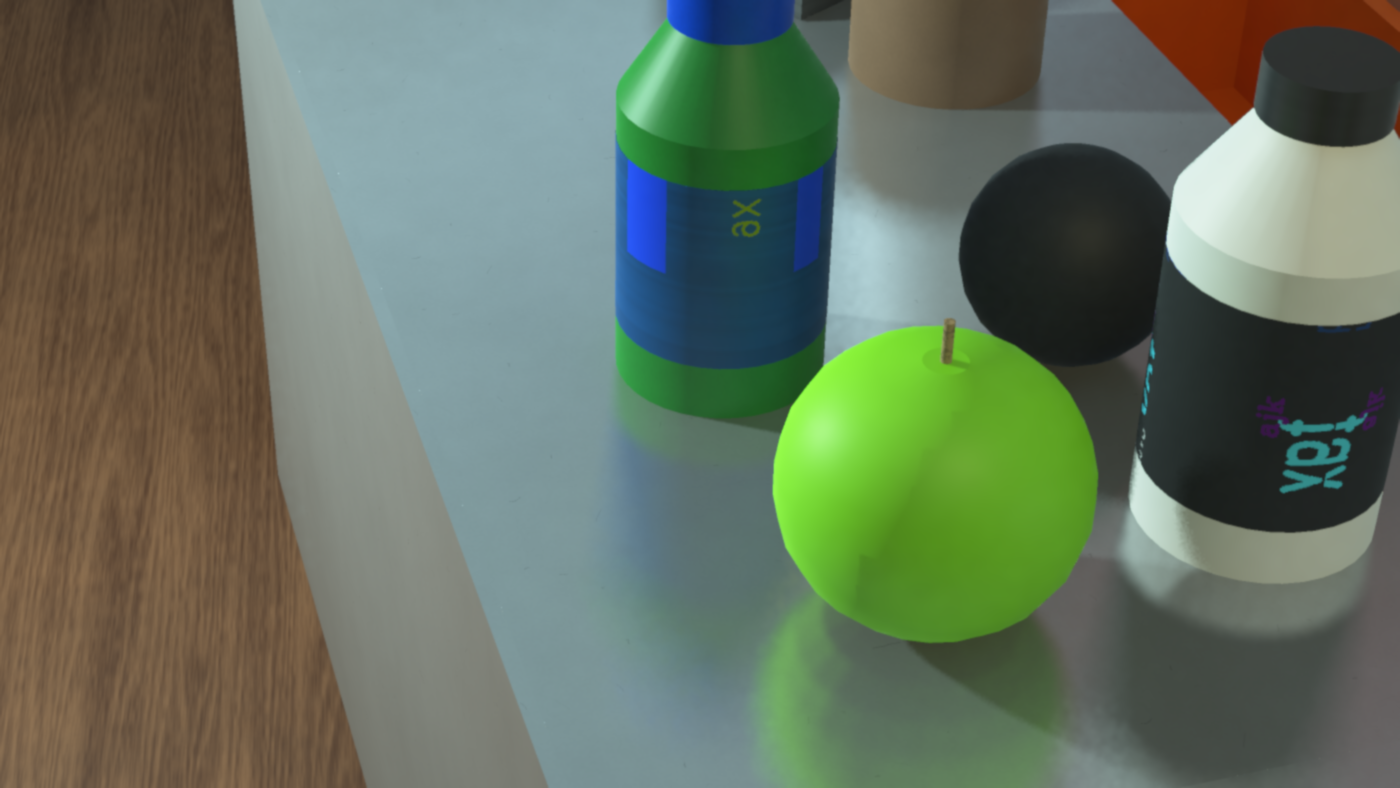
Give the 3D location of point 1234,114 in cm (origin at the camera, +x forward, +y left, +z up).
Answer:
(99.6, -21.1, 11.0)

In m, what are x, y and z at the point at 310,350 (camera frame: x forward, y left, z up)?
(0.828, 0.128, 0.014)

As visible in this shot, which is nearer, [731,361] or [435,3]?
[731,361]

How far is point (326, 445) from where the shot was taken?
2.708ft

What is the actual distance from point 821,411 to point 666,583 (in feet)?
0.21

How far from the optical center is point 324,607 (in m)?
0.92

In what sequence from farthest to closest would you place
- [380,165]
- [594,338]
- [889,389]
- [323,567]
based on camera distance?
[323,567], [380,165], [594,338], [889,389]

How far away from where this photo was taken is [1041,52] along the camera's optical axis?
0.77 metres

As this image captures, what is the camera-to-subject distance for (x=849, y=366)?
1.777 ft

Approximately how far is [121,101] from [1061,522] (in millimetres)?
838

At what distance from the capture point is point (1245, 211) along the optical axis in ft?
1.76

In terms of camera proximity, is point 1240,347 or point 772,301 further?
point 772,301

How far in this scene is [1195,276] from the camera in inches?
21.62

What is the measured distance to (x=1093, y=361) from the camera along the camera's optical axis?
63.4 centimetres

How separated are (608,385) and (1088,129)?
0.641ft

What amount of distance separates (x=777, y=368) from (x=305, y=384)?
281 mm

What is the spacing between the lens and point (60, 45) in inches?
51.58
